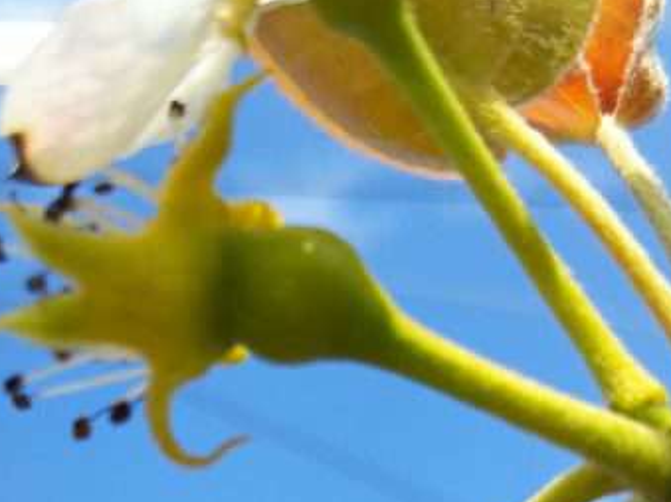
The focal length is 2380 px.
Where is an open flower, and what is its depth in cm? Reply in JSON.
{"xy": [141, 287], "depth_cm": 11.5}
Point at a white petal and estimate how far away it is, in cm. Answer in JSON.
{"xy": [97, 87], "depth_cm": 11.5}
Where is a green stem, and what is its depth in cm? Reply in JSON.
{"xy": [460, 141], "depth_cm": 11.8}
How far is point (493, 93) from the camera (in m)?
0.14
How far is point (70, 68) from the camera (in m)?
0.12
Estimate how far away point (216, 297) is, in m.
0.12
